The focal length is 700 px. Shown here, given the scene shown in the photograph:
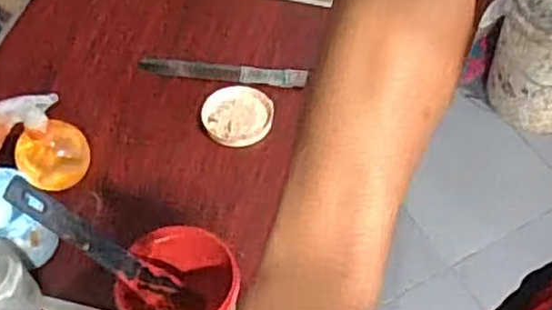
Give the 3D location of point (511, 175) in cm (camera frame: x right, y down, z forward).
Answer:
(60.1, 5.3, 176.3)

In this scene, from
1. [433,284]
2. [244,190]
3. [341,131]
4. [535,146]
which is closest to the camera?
[341,131]

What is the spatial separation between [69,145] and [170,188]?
0.147 meters

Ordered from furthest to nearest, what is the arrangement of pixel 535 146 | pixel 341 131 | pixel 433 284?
pixel 535 146
pixel 433 284
pixel 341 131

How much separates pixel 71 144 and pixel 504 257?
1.110 meters

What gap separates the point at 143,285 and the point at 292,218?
1.499 feet

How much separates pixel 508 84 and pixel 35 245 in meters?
1.318

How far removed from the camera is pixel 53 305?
34.01 inches

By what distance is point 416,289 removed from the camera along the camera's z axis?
161.8 centimetres

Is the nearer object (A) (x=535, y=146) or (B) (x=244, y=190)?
(B) (x=244, y=190)

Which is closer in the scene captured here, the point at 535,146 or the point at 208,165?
the point at 208,165

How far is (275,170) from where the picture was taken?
993 millimetres

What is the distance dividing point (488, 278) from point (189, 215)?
0.906m

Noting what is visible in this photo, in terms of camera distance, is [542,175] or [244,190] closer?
[244,190]

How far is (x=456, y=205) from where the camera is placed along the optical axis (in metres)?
1.732

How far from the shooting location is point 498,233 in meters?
1.686

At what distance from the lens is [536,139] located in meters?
1.809

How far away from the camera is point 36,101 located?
880mm

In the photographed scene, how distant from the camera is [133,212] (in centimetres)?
98.8

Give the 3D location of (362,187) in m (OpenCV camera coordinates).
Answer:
(0.040, 0.015, 0.325)

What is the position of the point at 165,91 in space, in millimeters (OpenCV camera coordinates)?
(-164, -94, 1064)

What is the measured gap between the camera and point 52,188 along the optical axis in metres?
0.945

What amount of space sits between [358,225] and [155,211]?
701 millimetres
